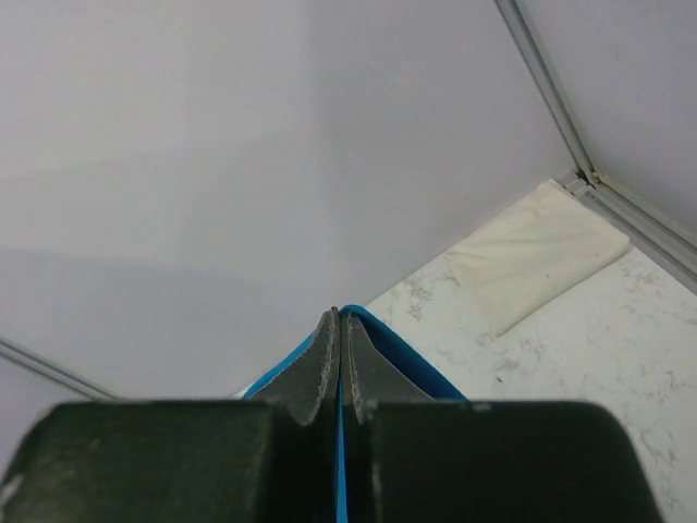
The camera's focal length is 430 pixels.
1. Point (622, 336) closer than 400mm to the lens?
No.
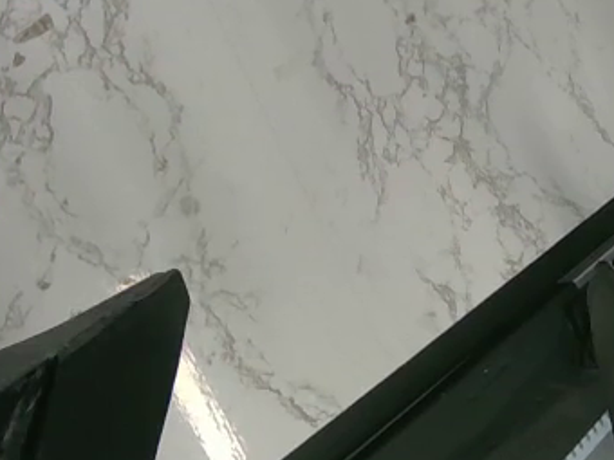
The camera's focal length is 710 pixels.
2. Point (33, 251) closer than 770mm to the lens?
Yes.
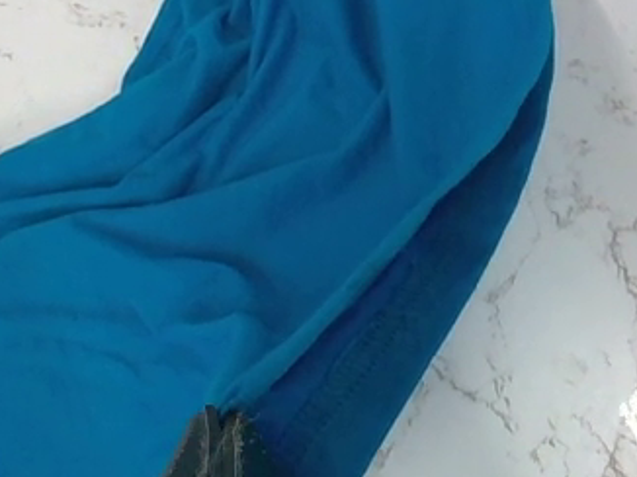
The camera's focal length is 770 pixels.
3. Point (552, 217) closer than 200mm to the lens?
No.
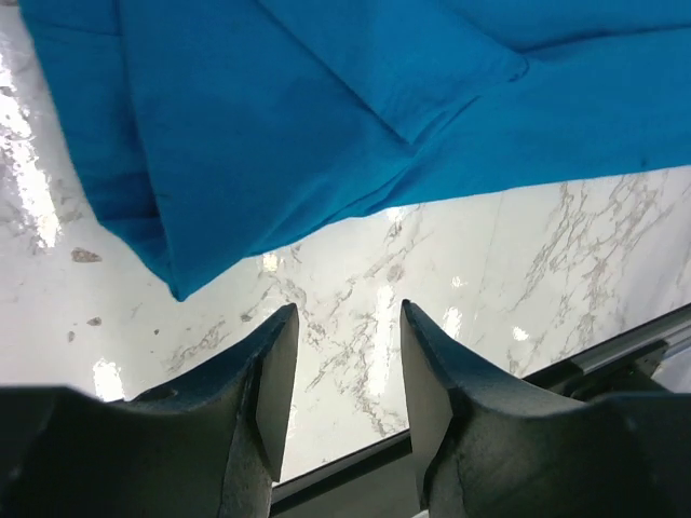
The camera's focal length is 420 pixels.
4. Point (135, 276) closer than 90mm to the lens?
No.
